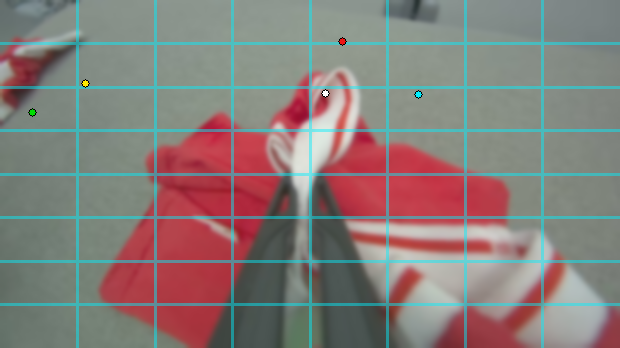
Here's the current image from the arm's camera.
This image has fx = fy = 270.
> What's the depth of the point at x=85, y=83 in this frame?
Judging by eye, the point at x=85, y=83 is 30.2 cm from the camera.
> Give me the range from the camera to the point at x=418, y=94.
The range from the camera to the point at x=418, y=94 is 24.1 cm.
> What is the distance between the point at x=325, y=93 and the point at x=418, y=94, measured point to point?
The straight-line distance between the point at x=325, y=93 and the point at x=418, y=94 is 13.6 cm.
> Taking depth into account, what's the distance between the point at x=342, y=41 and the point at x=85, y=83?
The actual distance between the point at x=342, y=41 and the point at x=85, y=83 is close to 31.1 cm.
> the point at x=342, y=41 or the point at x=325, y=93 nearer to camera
Between the point at x=342, y=41 and the point at x=325, y=93, the lens is nearest to the point at x=325, y=93.
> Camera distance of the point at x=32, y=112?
The image puts the point at x=32, y=112 at a depth of 29.2 cm.
